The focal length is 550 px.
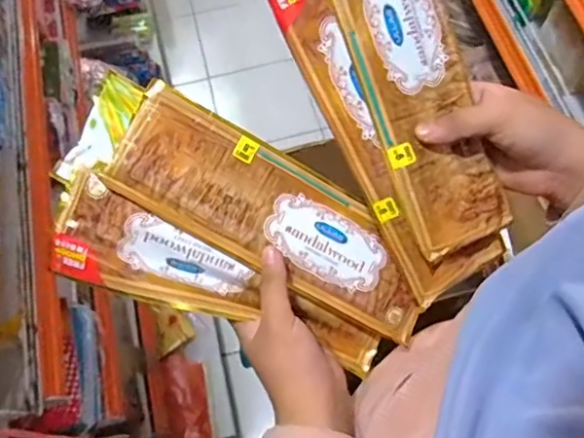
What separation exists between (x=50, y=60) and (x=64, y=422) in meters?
0.658

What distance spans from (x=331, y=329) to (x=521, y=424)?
0.226 metres

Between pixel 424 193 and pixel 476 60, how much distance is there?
71.8cm

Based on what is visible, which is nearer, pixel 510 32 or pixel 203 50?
pixel 510 32

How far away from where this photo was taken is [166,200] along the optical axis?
1.295ft

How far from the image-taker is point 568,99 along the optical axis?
2.583 ft

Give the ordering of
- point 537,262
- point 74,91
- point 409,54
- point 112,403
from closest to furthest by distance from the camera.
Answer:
1. point 537,262
2. point 409,54
3. point 112,403
4. point 74,91

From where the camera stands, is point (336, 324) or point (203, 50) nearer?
point (336, 324)

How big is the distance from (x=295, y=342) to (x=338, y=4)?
0.236 metres

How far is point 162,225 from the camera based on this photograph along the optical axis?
1.310 ft

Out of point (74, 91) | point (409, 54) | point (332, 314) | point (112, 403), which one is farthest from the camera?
point (74, 91)

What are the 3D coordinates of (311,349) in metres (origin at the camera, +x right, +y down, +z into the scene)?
(0.014, 0.093, 0.387)

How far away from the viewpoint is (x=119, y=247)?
0.399m

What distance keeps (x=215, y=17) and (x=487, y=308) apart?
1.776 m

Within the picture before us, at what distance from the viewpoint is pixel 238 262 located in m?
0.410

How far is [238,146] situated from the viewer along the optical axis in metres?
0.415

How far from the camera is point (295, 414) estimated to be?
1.217ft

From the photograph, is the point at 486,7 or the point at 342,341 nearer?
the point at 342,341

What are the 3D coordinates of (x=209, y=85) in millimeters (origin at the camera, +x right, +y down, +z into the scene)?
(-264, -431, 1764)

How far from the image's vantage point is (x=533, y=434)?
214 millimetres

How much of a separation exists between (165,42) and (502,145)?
1.569 meters

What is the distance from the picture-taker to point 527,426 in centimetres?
21.9

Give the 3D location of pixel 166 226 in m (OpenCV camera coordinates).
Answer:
(-0.091, 0.005, 0.400)
